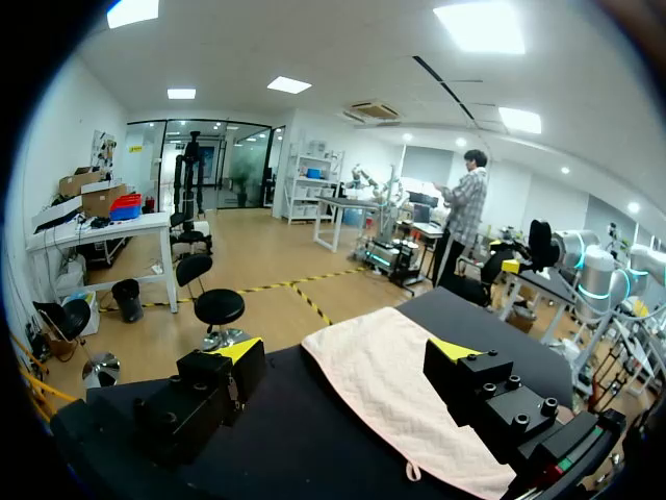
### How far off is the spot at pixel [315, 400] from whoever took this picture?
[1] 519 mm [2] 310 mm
2

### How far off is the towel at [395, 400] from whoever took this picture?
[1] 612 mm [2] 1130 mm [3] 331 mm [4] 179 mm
3

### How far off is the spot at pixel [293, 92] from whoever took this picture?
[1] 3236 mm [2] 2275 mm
2

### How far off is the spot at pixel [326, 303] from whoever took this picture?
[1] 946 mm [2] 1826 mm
2

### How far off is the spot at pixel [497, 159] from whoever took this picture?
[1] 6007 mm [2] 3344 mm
2

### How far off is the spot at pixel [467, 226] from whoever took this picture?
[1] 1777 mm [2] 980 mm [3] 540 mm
1

